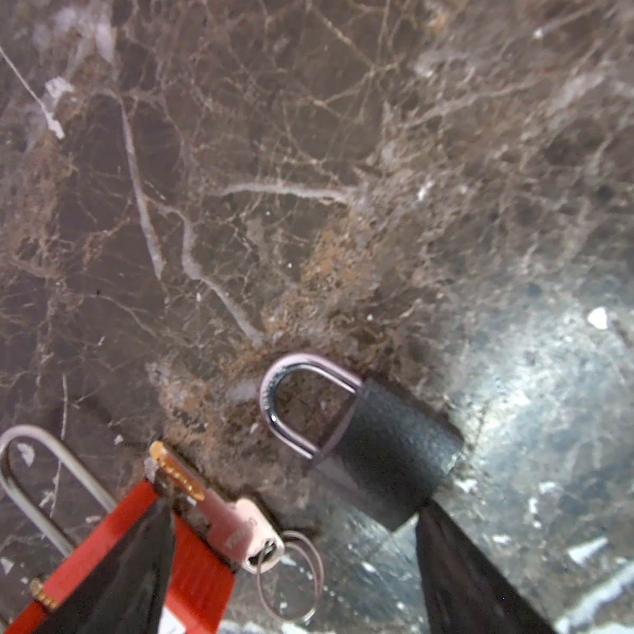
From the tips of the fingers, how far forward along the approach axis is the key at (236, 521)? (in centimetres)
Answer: I'd say 1.3 centimetres.
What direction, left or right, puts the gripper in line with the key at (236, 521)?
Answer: Left, that's it.
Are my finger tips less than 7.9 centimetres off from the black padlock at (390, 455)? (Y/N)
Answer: Y
